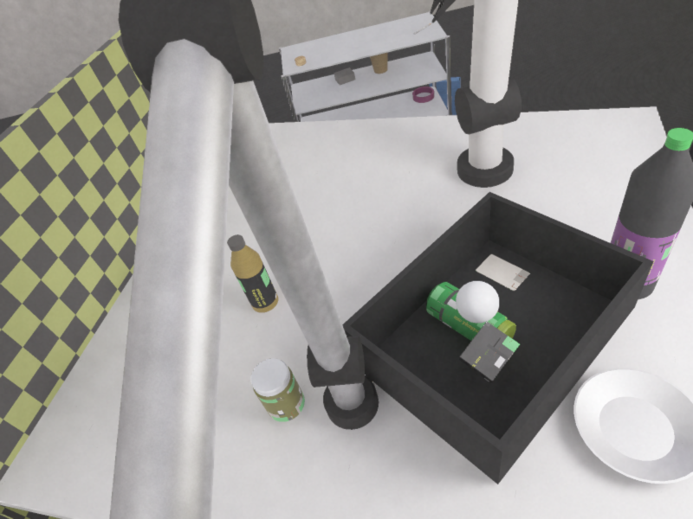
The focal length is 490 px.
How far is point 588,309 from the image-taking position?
0.860 m

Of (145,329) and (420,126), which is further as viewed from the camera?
(420,126)

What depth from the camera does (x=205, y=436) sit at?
0.268m

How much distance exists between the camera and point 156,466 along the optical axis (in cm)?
24.9

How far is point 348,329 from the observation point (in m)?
0.779

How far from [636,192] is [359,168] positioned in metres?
0.682

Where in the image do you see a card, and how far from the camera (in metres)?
(502, 272), 0.948 metres

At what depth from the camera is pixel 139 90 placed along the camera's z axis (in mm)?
1140

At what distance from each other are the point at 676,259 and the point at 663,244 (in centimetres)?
18.6

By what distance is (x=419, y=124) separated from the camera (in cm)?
134.8

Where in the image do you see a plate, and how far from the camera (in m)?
(637, 425), 0.715 m

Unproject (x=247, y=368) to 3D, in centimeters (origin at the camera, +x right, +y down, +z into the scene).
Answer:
(-18.4, 20.3, 90.8)

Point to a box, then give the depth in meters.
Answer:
(488, 351), 0.751 meters

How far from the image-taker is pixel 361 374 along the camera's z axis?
0.700m

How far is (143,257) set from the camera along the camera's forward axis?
0.279 metres

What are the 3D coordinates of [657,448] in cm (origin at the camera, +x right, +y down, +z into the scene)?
(43.7, 26.6, 69.0)

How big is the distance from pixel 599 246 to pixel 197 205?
72.8 centimetres

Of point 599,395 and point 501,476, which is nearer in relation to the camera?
point 501,476

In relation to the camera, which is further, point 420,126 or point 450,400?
point 420,126

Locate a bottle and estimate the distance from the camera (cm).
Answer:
(657,204), 70.7 cm

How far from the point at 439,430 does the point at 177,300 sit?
0.576 meters
